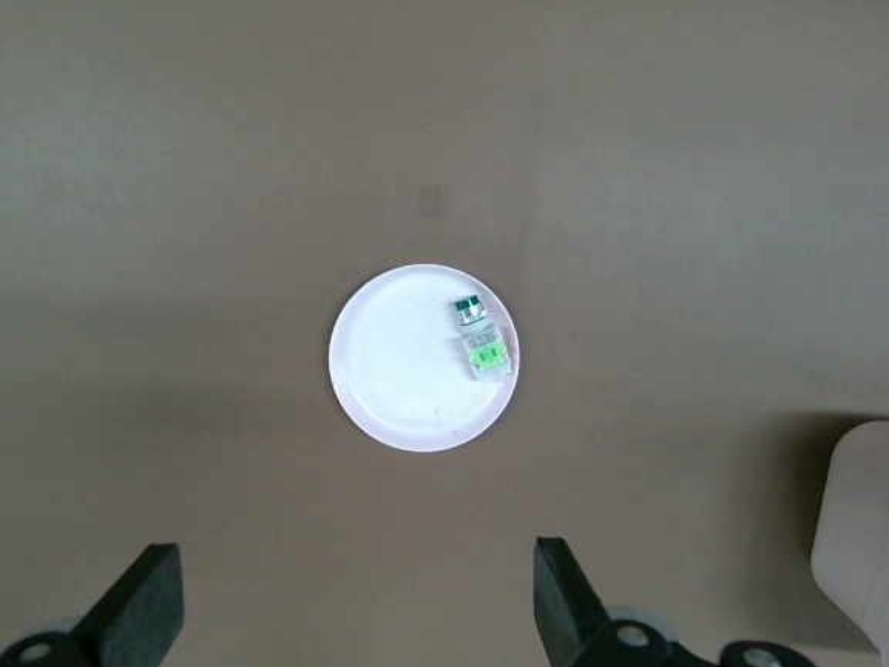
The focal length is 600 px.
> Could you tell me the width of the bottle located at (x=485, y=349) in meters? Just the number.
0.036
